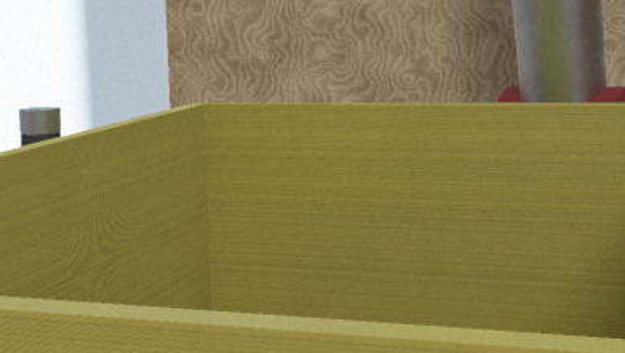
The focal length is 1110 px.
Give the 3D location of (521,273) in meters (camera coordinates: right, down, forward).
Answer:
(0.159, 0.075, 0.859)

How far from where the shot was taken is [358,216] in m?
0.889

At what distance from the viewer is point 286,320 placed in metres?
0.290

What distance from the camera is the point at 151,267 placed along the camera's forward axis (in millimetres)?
819

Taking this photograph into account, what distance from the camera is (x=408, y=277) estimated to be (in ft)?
2.904

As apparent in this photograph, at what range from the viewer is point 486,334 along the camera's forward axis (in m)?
0.275

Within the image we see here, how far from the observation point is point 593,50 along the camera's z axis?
987mm

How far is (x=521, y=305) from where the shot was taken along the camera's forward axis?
2.831 feet

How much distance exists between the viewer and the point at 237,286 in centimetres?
92.9

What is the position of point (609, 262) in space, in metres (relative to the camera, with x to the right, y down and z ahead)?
(0.220, 0.064, 0.839)

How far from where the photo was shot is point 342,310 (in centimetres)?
90.5

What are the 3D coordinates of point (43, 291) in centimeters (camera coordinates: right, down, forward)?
(-16.4, 7.0, 67.1)
